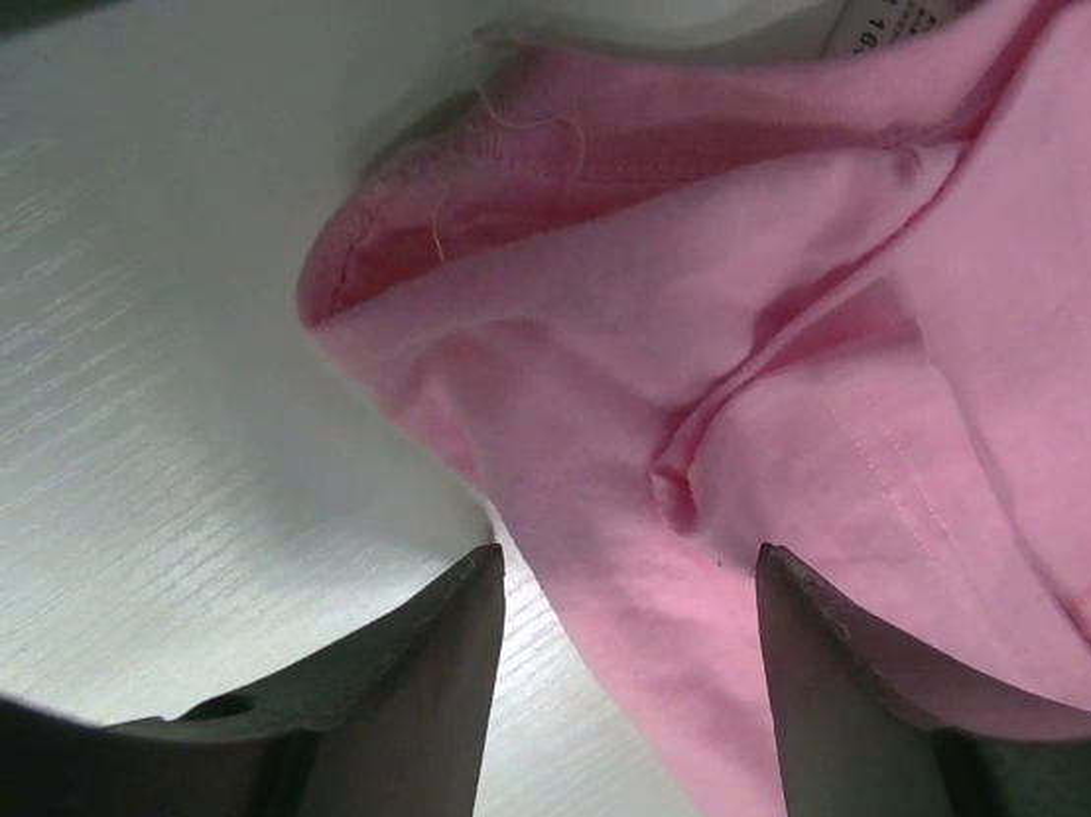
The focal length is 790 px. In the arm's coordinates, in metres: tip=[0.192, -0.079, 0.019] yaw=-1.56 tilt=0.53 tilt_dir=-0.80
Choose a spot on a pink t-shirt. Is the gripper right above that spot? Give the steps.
Pink t-shirt: pixel (902, 314)
Where the gripper would land: (622, 566)
Offset right in the image ≈ 0.055 m
Offset up in the image ≈ 0.043 m
Image right, in the arm's axes = (cos(yaw), sin(yaw)) = (cos(-1.56), sin(-1.56)) = (0.011, -1.000)
Image up, in the arm's axes = (-sin(yaw), cos(yaw)) = (1.000, 0.011)
Move = offset right × image right + offset up × image up = 0.055 × (0.011, -1.000) + 0.043 × (1.000, 0.011) = (0.044, -0.055) m
Goal = tip + move = (0.192, -0.079) + (0.044, -0.055) = (0.236, -0.134) m
Distance to move = √(0.044² + (-0.055)²) = 0.070 m
Lined up (within 0.02 m)? 0.070 ≥ 0.02, so no
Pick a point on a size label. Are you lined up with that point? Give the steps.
Size label: pixel (855, 38)
Where the gripper would land: (622, 566)
Offset right in the image ≈ 0.044 m
Offset up in the image ≈ 0.088 m
Image right, in the arm's axes = (cos(yaw), sin(yaw)) = (cos(-1.56), sin(-1.56)) = (0.011, -1.000)
Image up, in the arm's axes = (-sin(yaw), cos(yaw)) = (1.000, 0.011)
Move = offset right × image right + offset up × image up = 0.044 × (0.011, -1.000) + 0.088 × (1.000, 0.011) = (0.088, -0.043) m
Goal = tip + move = (0.192, -0.079) + (0.088, -0.043) = (0.280, -0.122) m
Distance to move = √(0.088² + (-0.043)²) = 0.098 m
Lined up (within 0.02 m)? 0.098 ≥ 0.02, so no
